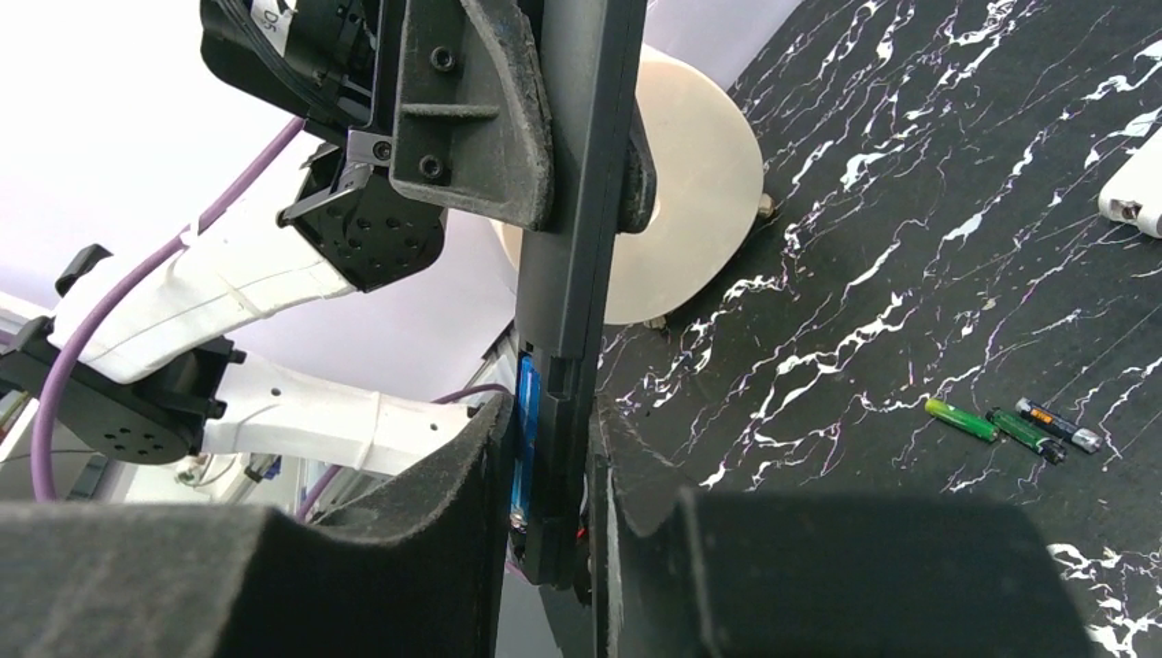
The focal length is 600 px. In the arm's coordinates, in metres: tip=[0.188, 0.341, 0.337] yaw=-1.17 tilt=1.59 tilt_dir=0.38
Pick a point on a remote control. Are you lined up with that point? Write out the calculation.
Remote control: pixel (573, 206)
Spot straight below the gripper: (976, 641)
Gap right in the image ≈ 0.042 m (measured parallel to the ground, though from here the point appears left of the landing spot)
Gap up in the image ≈ 0.008 m
Image right, in the arm's axes = (cos(yaw), sin(yaw)) = (cos(-1.17), sin(-1.17)) = (0.390, -0.921)
Image up, in the arm's axes = (-sin(yaw), cos(yaw)) = (0.921, 0.390)
Move = gap right * image right + gap up * image up = 0.042 * (0.390, -0.921) + 0.008 * (0.921, 0.390) = (0.024, -0.036) m
Target = tip + move = (0.188, 0.341) + (0.024, -0.036) = (0.212, 0.305) m
Distance to move = sqrt(0.024^2 + (-0.036)^2) = 0.043 m
Lined up (within 0.02 m)? 0.043 >= 0.02, so no
